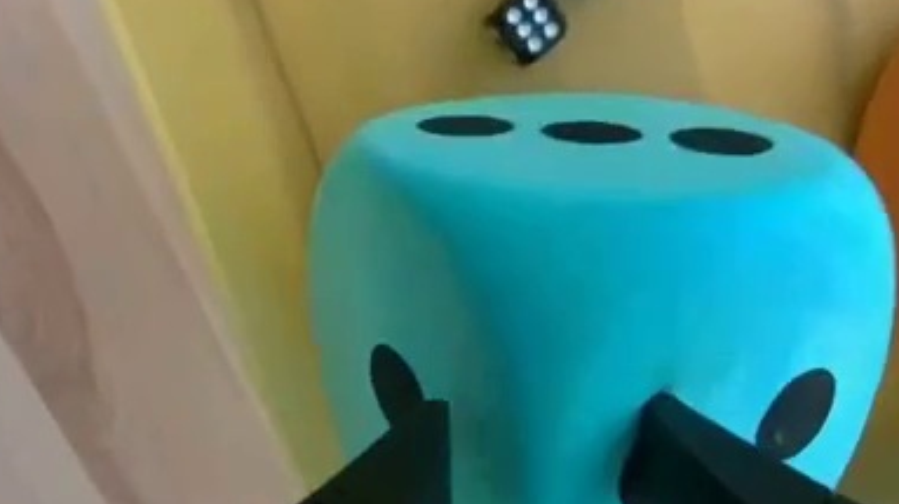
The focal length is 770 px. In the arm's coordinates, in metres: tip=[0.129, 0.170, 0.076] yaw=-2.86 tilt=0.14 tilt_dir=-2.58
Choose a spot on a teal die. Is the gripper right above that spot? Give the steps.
Teal die: pixel (597, 249)
Where the gripper would land: (562, 442)
Offset right in the picture ≈ 0.003 m
Offset up in the picture ≈ 0.028 m
Picture right, in the arm's axes = (cos(yaw), sin(yaw)) = (cos(-2.86), sin(-2.86)) = (-0.961, -0.278)
Picture up, in the arm's axes = (-sin(yaw), cos(yaw)) = (0.278, -0.961)
Move = offset right × picture right + offset up × picture up = 0.003 × (-0.961, -0.278) + 0.028 × (0.278, -0.961) = (0.005, -0.028) m
New position = tip + move = (0.129, 0.170) + (0.005, -0.028) = (0.134, 0.142) m
Distance to move = √(0.005² + (-0.028)²) = 0.028 m
Lined up (within 0.02 m)? 0.028 ≥ 0.02, so no
